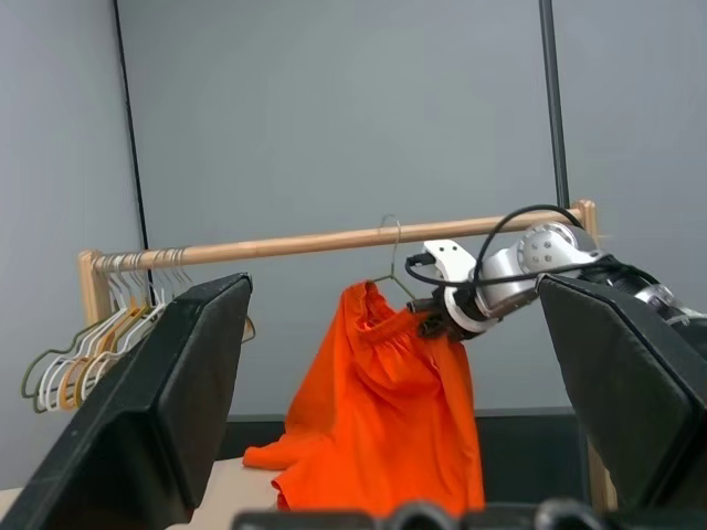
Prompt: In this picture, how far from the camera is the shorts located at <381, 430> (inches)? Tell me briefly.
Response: The shorts located at <381, 430> lies at roughly 21.1 inches from the camera.

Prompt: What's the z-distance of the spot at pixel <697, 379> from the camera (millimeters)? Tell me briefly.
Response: From where the picture was taken, the spot at pixel <697, 379> is about 61 millimeters away.

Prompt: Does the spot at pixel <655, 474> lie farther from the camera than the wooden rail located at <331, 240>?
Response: No

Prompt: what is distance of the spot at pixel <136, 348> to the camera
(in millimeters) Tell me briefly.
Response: The distance from the camera to the spot at pixel <136, 348> is 70 millimeters.

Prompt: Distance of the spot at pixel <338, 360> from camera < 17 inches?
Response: No

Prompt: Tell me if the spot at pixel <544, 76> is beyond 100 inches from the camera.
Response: No

